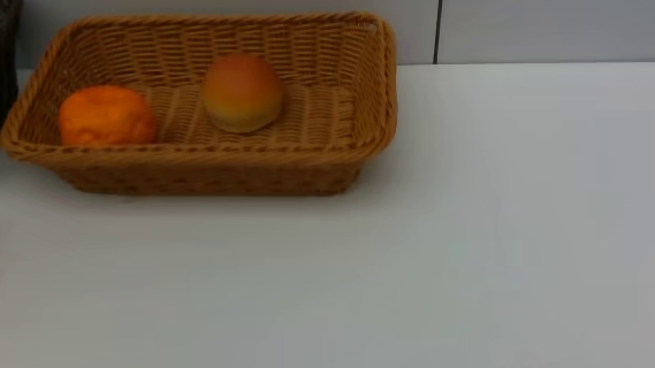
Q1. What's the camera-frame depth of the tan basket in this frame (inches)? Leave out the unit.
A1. 24.4

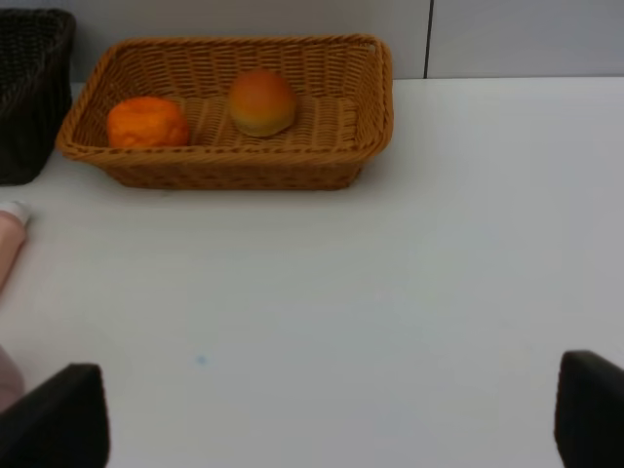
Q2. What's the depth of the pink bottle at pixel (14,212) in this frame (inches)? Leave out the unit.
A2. 20.0

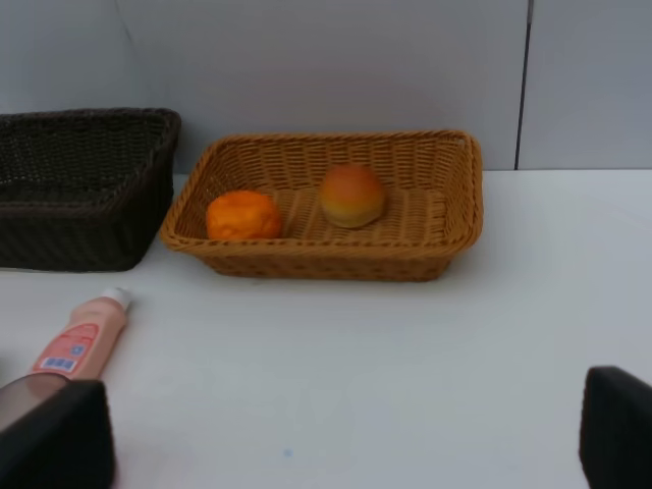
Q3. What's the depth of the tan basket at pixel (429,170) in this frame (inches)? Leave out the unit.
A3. 25.8

